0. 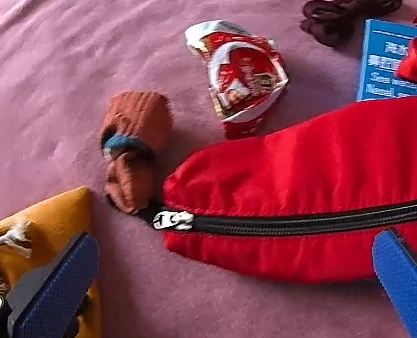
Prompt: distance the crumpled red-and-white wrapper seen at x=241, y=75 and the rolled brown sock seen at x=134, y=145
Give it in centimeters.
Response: Looks like 8.7 cm.

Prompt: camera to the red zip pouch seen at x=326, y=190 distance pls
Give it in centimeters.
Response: Roughly 16.8 cm.

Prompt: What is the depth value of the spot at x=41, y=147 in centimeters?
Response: Depth: 26.7 cm.

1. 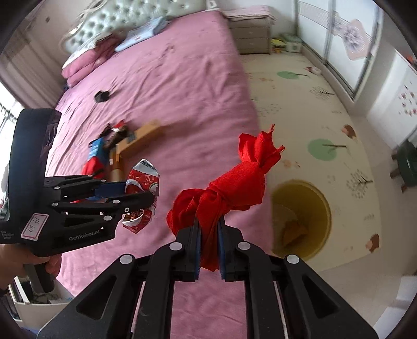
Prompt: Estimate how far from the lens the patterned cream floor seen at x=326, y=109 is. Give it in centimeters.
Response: That's 85.5 cm.

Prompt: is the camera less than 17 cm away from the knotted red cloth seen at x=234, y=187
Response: Yep

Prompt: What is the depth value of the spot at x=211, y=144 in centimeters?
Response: Roughly 33.4 cm from the viewpoint.

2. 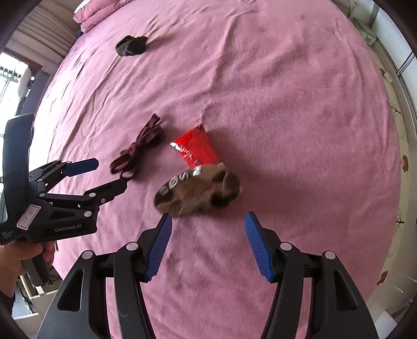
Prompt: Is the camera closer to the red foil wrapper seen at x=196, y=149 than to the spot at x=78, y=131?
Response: Yep

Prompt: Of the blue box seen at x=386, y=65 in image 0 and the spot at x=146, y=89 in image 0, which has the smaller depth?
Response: It's the blue box seen at x=386, y=65 in image 0.

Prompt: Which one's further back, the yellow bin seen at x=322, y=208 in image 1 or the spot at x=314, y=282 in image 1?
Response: The yellow bin seen at x=322, y=208 in image 1 lies farther out.

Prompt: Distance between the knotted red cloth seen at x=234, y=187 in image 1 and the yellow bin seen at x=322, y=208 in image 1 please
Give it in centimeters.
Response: Around 52.8 cm, point to point.

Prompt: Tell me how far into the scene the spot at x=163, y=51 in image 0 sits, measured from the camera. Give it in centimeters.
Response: Estimated at 28.2 cm.

